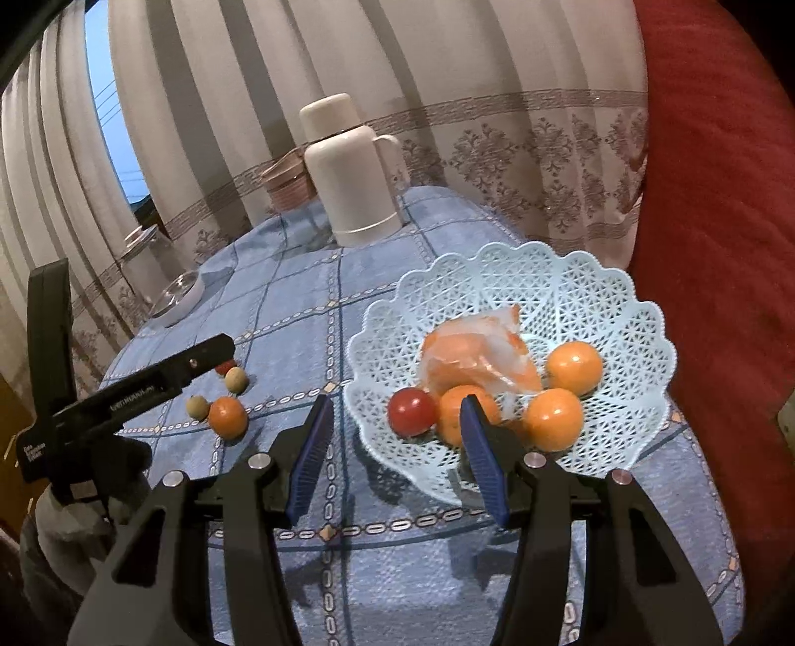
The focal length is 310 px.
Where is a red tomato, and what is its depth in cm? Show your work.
Pixel: (412, 412)
Edges: (387, 414), (438, 411)
Apparent span = √((438 − 387)² + (414 − 411)²) = 51 px
Actual span ≈ 3.0 cm
Depth = focal length × actual span ÷ apparent span = 310 × 3.0 ÷ 51 = 18.2 cm
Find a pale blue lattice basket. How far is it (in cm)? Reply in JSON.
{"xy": [596, 278], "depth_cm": 20.1}
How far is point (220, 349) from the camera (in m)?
0.172
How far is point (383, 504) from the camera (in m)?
0.168
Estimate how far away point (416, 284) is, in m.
0.254
